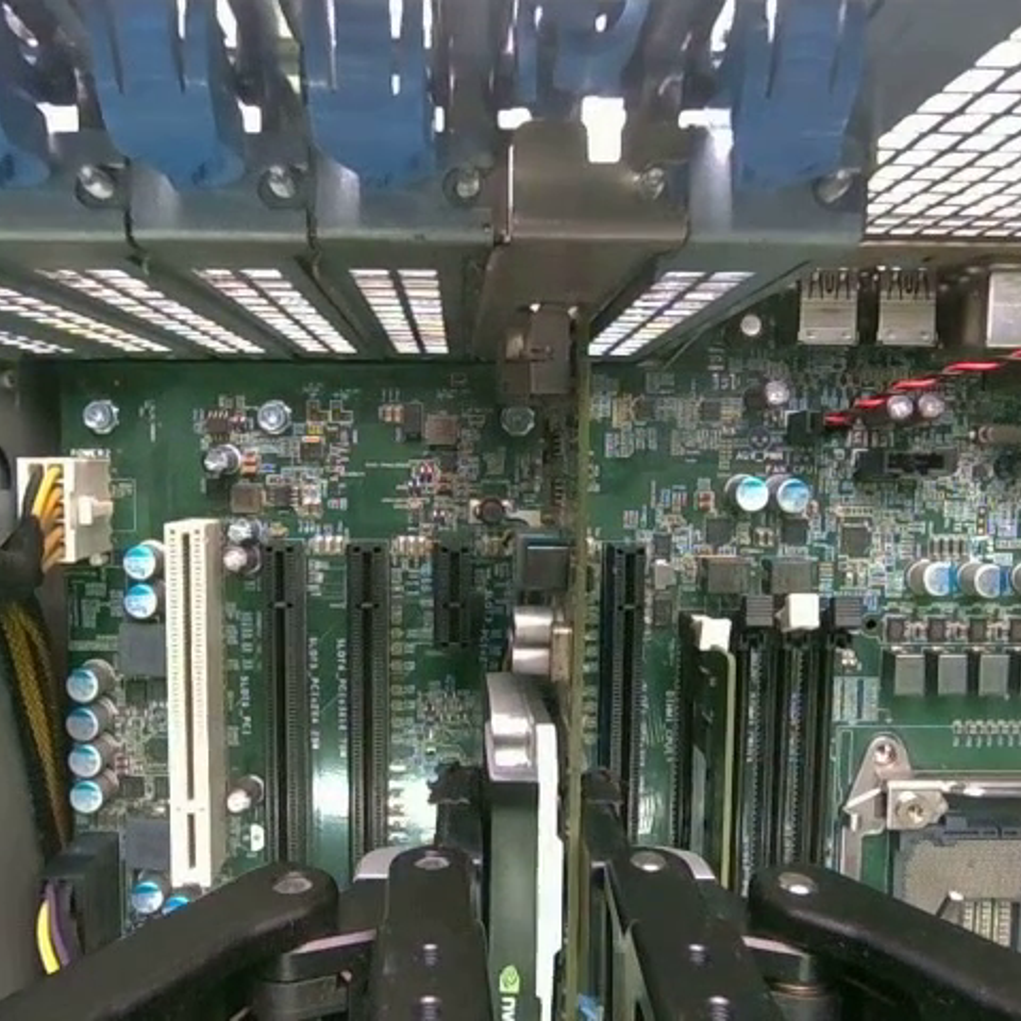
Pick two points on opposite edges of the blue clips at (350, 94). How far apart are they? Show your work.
Physical size ≈ 1.1 cm
Edges: (309, 99), (428, 86)
Apparent size = √((428 − 309)² + (99 − 86)²) = 120 px
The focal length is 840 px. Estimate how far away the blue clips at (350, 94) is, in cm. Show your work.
Depth = focal length × physical size ÷ apparent size = 840 × 1.1 ÷ 120 = 7.7 cm
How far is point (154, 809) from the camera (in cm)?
20.6
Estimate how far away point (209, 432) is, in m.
0.202
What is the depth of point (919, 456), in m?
0.195
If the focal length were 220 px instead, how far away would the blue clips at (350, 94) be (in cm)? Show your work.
Depth = focal length × physical size ÷ apparent size = 220 × 1.1 ÷ 120 = 2.0 cm
